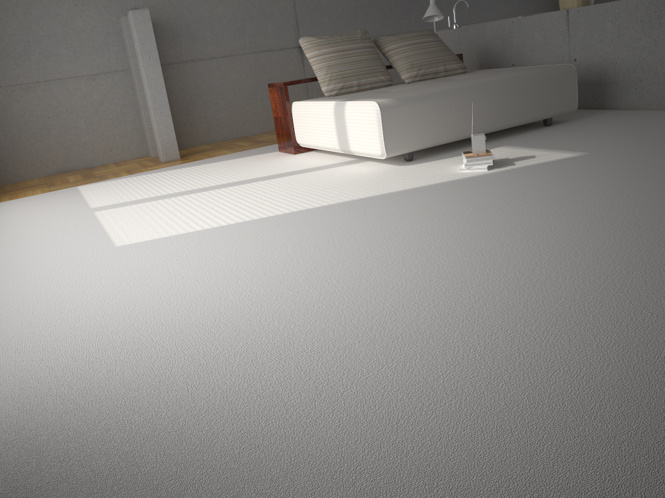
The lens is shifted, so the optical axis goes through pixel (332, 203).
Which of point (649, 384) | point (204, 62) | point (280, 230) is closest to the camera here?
point (649, 384)

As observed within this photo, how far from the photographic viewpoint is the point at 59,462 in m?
1.44

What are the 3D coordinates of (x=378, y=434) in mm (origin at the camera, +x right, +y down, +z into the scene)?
(109, 553, 1369)

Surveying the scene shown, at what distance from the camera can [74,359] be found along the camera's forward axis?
199 centimetres

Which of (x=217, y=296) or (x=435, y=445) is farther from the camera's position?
(x=217, y=296)

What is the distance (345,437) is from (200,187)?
3.65 m

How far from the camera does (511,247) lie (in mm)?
2433

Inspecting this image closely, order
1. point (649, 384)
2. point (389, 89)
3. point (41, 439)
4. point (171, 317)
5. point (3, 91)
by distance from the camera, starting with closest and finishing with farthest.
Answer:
point (649, 384)
point (41, 439)
point (171, 317)
point (389, 89)
point (3, 91)

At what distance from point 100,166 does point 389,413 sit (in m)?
6.43

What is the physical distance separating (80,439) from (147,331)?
63 cm

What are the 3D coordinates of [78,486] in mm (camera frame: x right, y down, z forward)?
(-596, 664, 1345)

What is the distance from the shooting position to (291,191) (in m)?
4.11

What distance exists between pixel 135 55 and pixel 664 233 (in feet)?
20.0

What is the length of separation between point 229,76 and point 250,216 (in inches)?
181

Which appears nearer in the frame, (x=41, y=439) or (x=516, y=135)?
(x=41, y=439)

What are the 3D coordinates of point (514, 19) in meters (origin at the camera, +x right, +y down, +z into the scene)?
(2.04, -2.07, 6.44)

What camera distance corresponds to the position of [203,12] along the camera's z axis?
24.4 feet

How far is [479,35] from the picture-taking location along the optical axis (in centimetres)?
698

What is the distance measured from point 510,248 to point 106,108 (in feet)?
19.7

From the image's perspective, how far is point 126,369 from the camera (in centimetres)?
187

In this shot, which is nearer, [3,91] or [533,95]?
[533,95]

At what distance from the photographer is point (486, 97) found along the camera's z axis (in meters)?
4.71

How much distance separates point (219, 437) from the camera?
145cm
